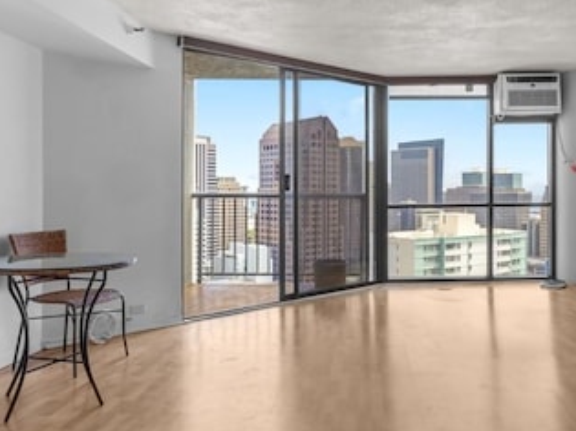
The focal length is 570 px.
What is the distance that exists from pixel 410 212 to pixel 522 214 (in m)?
1.34

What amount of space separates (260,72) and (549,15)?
3035mm

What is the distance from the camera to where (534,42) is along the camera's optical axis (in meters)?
4.79

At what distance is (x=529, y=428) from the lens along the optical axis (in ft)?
8.27

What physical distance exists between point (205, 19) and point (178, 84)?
0.70 m

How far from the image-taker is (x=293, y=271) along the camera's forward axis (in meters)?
5.76

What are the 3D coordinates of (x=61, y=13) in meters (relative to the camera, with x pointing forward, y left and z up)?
(3.44, 1.26, 1.15)

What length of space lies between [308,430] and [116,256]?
1.55 metres

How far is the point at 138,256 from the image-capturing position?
186 inches

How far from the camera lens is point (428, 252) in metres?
6.63

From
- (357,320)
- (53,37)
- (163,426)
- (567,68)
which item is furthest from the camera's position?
(567,68)

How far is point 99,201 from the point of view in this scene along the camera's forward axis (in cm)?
464

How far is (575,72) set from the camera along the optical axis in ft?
19.8

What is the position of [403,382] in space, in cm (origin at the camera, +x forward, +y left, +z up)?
(325, -67, -96)

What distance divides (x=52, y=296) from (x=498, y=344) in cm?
292

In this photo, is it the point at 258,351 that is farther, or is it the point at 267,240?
the point at 267,240

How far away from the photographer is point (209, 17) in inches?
168

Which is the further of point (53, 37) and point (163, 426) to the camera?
point (53, 37)

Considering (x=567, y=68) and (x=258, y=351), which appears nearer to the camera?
(x=258, y=351)

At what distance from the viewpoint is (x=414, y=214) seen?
662cm

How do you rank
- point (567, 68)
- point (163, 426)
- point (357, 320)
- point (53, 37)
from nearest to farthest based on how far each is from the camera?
point (163, 426)
point (53, 37)
point (357, 320)
point (567, 68)

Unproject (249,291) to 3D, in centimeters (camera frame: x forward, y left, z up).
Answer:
(651, 40, -84)

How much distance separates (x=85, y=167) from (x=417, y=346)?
2824 mm
